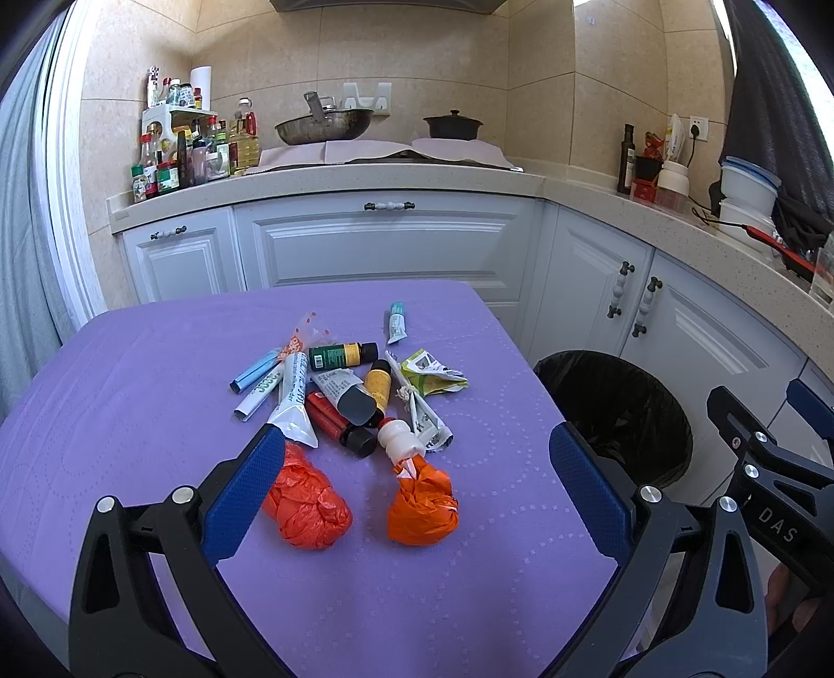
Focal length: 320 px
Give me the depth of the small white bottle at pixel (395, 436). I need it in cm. 21.8
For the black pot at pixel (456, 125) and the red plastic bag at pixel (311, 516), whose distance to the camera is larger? black pot
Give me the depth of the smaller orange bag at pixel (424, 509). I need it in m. 0.156
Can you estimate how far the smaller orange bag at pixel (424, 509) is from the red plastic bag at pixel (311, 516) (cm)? 6.3
